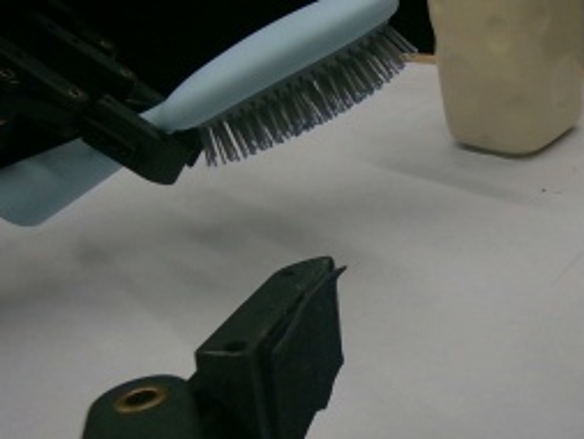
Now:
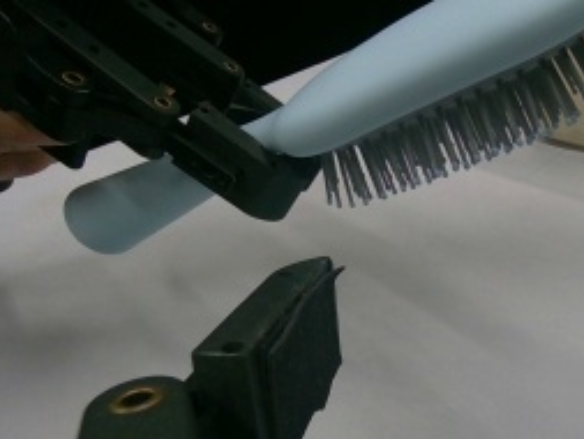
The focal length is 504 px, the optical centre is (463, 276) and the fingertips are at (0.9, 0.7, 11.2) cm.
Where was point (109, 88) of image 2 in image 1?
[32, 82]
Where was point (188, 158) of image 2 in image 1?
[96, 134]
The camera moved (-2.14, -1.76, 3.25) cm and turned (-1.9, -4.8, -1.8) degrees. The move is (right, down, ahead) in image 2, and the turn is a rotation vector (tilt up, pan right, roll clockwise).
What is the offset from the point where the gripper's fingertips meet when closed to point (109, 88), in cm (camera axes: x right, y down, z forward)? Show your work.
Same point in image 1: (32, 82)
Lens distortion: too large to triangulate
Depth by eye: about 14.5 cm
Right of the camera = (x - centre x) * depth / focal length = (109 - 463) * 14.5 / 504 = -10.2 cm
Down from the camera = (y - centre y) * depth / focal length = (88 - 276) * 14.5 / 504 = -5.4 cm
Offset = (right, down, depth) - fingertips = (-10.2, -5.4, 14.5) - (0.9, 0.7, 11.2) = (-11.1, -6.1, 3.3) cm
Between the fingers? no
